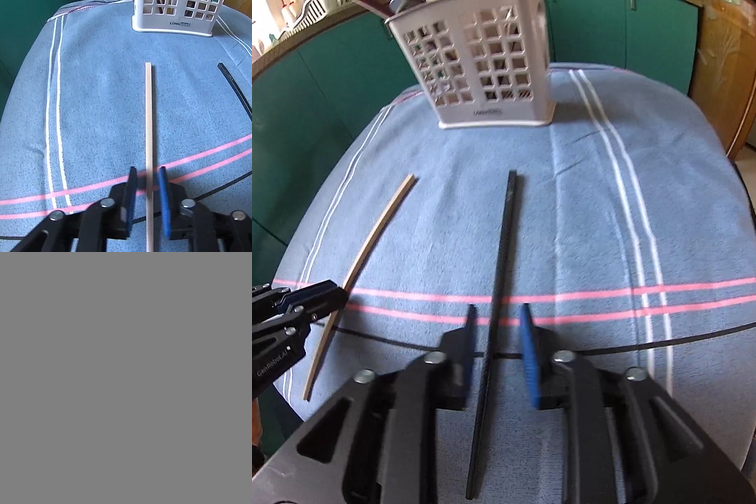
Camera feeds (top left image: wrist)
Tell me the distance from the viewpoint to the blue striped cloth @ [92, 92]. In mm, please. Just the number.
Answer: 175
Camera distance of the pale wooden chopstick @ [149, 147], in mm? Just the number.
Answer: 142
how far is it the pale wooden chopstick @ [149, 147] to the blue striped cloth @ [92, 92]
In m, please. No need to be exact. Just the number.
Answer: 0.08
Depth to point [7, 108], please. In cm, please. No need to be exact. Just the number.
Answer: 17
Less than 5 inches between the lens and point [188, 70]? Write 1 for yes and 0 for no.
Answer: 0
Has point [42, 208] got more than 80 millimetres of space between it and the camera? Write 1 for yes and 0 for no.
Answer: 1
